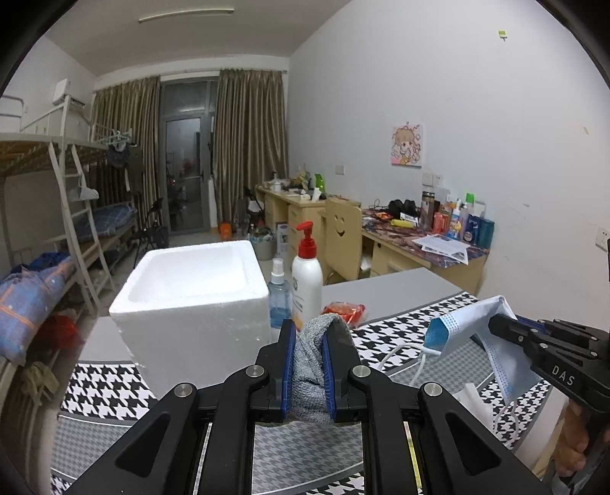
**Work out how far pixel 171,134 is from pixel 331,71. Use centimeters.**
257.9 centimeters.

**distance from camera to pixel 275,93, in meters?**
3.068 meters.

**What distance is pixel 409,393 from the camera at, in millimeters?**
65 millimeters.

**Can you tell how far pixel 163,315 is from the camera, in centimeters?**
18.9 centimeters.

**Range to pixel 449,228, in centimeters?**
110.6 centimeters.

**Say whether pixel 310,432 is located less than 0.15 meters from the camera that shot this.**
No.

